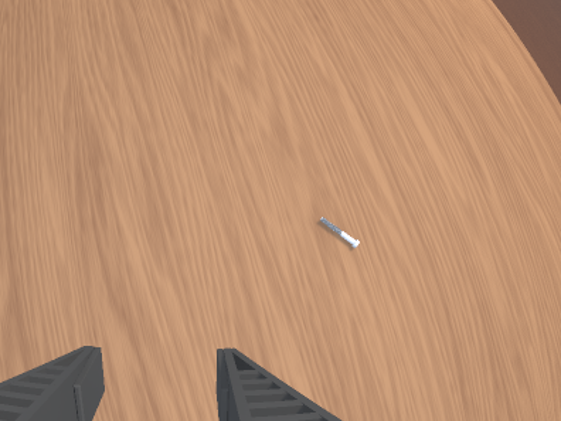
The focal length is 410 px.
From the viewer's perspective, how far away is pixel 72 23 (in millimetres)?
251

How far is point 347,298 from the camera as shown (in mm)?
225

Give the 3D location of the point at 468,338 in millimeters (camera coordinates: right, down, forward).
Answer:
(119, 78, 233)

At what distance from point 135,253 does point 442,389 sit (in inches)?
7.67

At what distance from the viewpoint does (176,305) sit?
205 mm

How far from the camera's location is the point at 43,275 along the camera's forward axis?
0.193 meters

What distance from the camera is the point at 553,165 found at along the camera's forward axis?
11.77 inches

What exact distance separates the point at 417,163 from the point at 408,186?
0.019m

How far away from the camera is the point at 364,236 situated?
240 millimetres

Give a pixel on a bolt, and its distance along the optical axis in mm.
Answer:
[340,233], 234 mm

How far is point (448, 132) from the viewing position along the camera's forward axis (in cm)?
28.1

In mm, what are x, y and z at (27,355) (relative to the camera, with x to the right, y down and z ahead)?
(-128, 78, 177)

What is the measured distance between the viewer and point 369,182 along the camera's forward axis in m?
0.253
